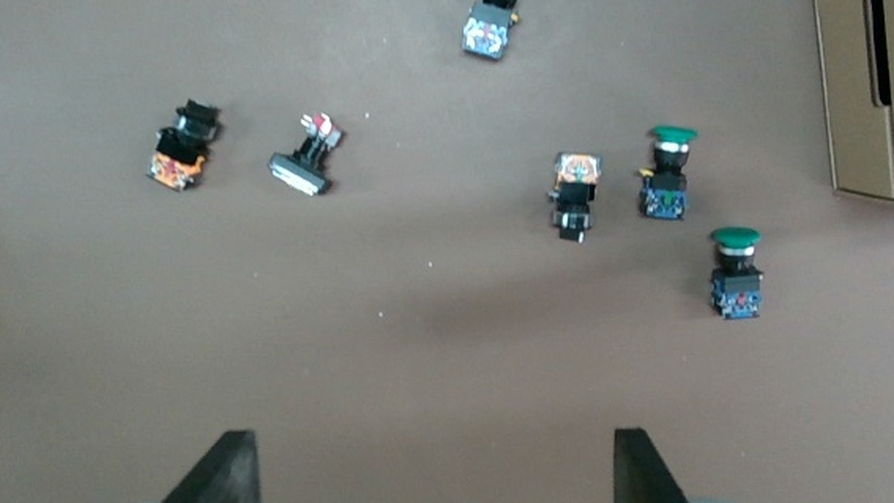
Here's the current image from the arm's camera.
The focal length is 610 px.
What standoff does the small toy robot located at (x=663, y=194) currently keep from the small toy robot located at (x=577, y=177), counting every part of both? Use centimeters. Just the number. 3.4
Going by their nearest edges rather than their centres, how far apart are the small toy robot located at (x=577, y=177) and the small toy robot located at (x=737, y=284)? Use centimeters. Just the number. 10.8
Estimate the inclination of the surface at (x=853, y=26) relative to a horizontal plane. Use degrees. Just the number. 88
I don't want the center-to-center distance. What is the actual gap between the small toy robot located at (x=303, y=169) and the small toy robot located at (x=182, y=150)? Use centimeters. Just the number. 5.4
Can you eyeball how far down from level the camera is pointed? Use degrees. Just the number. 76
